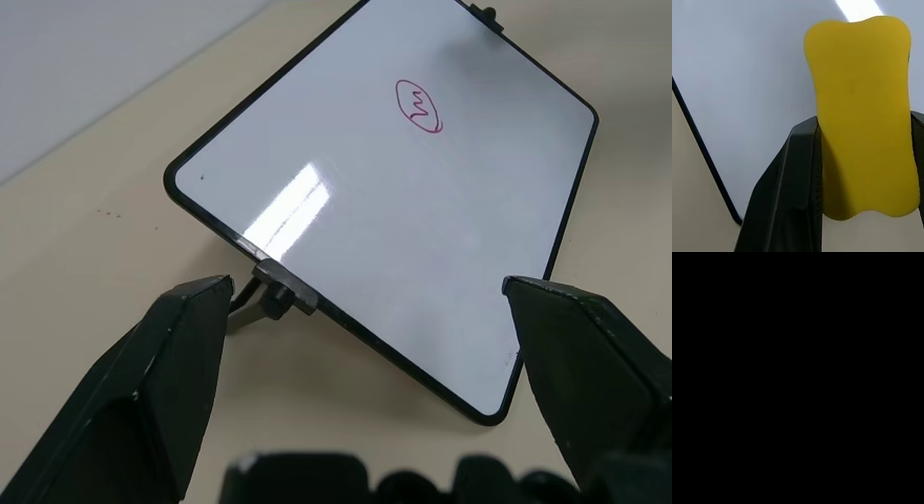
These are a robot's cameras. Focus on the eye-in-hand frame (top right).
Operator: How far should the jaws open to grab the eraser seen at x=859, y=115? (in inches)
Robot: Around 1.1in
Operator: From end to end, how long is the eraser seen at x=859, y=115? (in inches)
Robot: Around 2.3in
